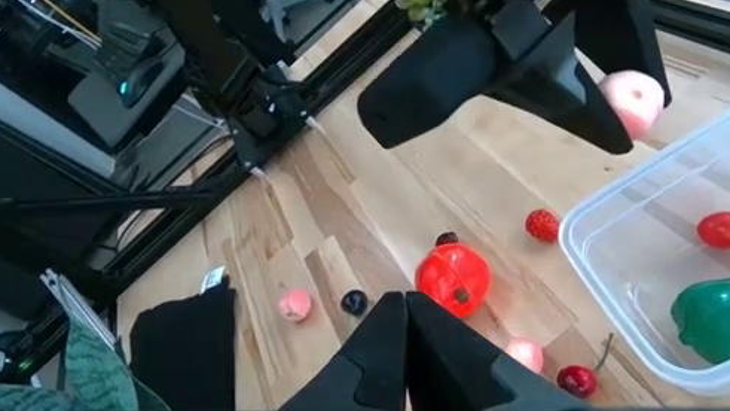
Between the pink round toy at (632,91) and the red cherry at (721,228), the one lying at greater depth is the red cherry.
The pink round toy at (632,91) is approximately 2.3 centimeters in width.
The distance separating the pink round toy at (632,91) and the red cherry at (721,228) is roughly 15.7 centimeters.
